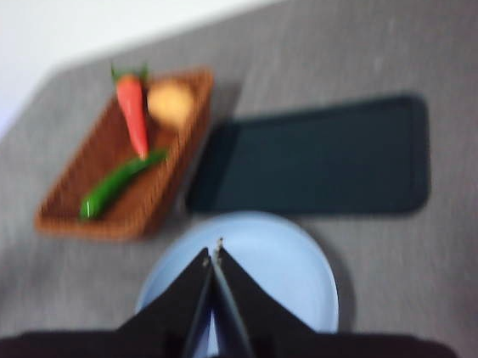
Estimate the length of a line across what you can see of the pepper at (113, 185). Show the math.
Real span ≈ 13.8 cm
Edges: (79, 215), (155, 150)
Span in the image = √((155 − 79)² + (215 − 150)²) = 100 px
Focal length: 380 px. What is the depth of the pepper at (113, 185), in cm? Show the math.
Depth = focal length × real span / span in the image = 380 × 13.8 / 100 = 52.4 cm
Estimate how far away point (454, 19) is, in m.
0.464
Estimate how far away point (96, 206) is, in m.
0.503
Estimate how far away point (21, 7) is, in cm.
86.5
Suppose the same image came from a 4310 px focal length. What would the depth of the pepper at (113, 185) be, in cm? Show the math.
Depth = focal length × real span / span in the image = 4310 × 13.8 / 100 = 594.8 cm
